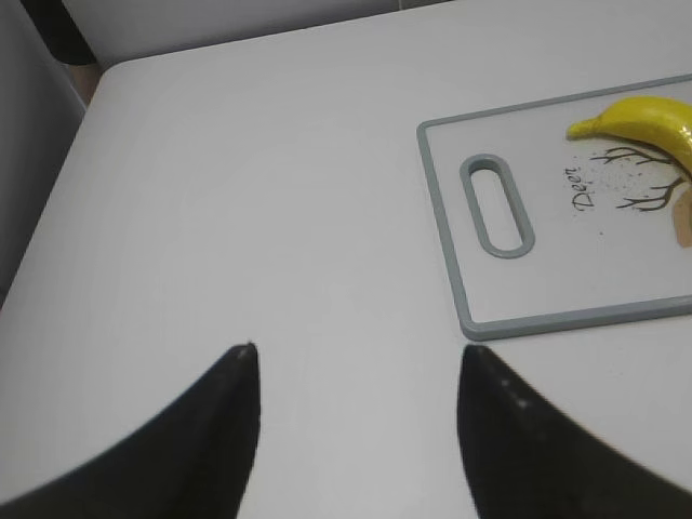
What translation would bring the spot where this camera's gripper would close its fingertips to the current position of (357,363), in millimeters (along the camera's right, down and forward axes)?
(3, 49, 238)

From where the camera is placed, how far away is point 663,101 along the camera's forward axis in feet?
1.375

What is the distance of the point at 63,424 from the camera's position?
36.6 cm

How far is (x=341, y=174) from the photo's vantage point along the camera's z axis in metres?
0.477

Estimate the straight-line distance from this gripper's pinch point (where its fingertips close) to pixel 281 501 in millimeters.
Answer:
229

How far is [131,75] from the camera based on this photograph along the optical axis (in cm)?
64.7

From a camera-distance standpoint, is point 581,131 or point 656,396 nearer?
point 656,396

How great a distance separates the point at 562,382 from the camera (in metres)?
0.330

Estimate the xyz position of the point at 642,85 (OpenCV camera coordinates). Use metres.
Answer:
(0.262, -0.140, 0.477)

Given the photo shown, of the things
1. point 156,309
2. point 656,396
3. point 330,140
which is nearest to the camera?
point 656,396

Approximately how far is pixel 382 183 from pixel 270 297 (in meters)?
0.141

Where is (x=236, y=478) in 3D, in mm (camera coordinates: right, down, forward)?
(-21, 44, 101)

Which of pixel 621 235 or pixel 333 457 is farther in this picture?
pixel 621 235

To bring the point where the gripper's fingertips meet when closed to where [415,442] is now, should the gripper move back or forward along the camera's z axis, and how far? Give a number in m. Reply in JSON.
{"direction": "forward", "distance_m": 0.200}

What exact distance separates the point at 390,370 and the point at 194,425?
0.278m

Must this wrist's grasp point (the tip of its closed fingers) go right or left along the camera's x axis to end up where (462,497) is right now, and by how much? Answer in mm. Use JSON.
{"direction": "right", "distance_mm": 61}

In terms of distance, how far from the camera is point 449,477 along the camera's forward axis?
0.305 m

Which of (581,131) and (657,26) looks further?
(657,26)

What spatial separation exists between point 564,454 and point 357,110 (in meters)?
0.484

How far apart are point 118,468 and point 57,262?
453mm

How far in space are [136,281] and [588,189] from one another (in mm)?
368

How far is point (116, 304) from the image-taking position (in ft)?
1.397

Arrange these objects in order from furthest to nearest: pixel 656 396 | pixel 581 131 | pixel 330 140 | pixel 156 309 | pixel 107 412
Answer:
pixel 330 140 → pixel 581 131 → pixel 156 309 → pixel 107 412 → pixel 656 396

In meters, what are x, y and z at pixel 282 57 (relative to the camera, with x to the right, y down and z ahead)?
(-0.077, -0.215, 0.616)

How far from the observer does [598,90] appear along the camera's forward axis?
484 mm

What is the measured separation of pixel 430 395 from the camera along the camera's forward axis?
0.337m

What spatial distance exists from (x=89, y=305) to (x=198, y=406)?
0.387 m
